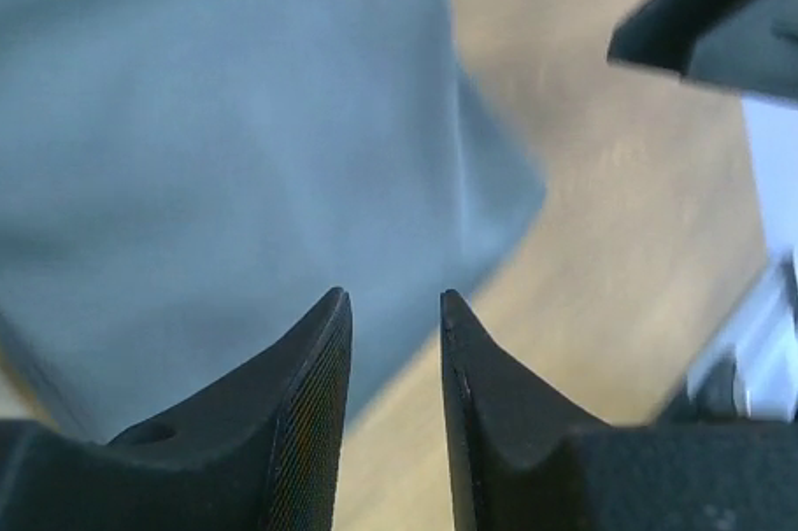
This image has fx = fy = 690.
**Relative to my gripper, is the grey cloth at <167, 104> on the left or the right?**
Left.

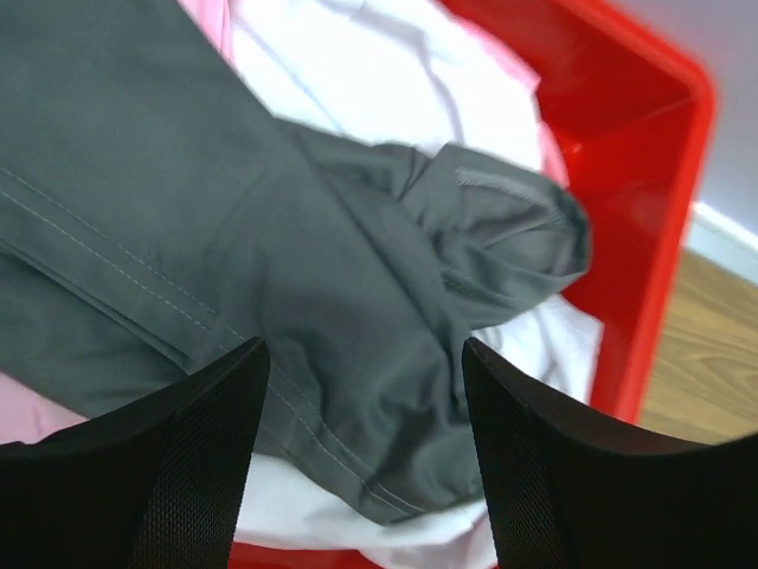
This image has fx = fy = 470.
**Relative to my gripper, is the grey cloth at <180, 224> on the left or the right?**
Left.

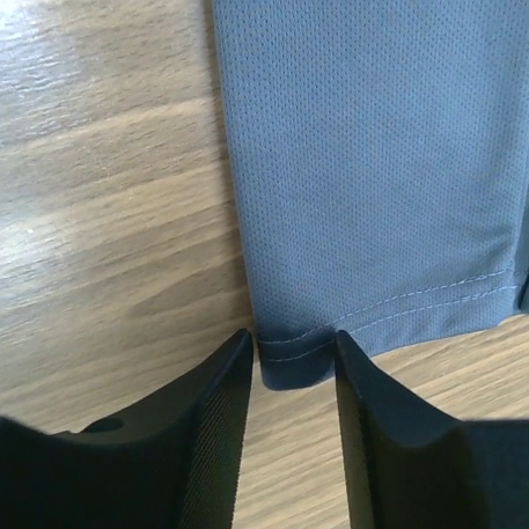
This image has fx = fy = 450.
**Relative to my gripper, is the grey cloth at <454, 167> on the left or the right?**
Right.

